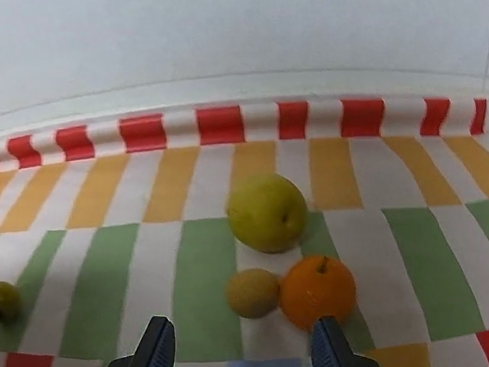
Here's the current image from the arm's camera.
Suppose the striped cloth seen at (x=488, y=304) gets nudged to the right in the picture; would it end up more centred?
Answer:
no
Laying a cloth over one half of the frame, right or left, which half leaves the part of the striped cloth seen at (x=488, y=304) covered?
Answer:
right
